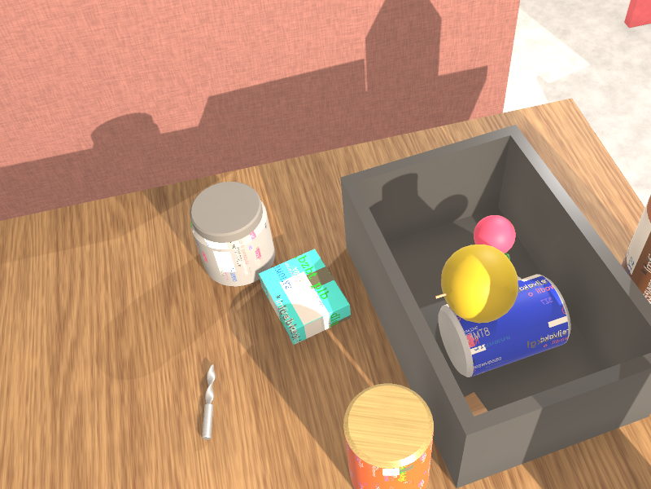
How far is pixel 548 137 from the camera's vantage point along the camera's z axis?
930 millimetres

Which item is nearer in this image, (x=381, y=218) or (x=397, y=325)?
(x=397, y=325)

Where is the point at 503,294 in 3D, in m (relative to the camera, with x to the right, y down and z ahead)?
(0.156, 0.044, 0.635)

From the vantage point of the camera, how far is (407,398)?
604mm

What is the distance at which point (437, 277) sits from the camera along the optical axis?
80.6 cm

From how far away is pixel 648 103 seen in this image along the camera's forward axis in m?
2.28

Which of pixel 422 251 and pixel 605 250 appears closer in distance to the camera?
pixel 605 250

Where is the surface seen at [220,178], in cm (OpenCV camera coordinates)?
(-13.5, -8.4, 92.9)

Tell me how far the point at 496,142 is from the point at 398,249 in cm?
16.4

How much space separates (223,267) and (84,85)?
42.6 centimetres

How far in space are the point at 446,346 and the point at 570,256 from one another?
0.15m

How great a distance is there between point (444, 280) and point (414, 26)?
1.838ft

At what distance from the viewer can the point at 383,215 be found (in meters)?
0.80

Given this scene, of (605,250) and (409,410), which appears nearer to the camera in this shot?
(409,410)

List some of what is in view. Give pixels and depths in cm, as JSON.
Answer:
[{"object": "ball", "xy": [495, 232], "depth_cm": 73.9}, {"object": "jar", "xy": [232, 233], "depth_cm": 75.0}, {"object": "box", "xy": [304, 296], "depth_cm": 77.4}, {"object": "can", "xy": [388, 438], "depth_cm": 58.4}]

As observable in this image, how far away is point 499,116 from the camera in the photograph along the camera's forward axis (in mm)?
961

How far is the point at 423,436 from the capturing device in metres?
0.58

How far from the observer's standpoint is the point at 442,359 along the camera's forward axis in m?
0.61
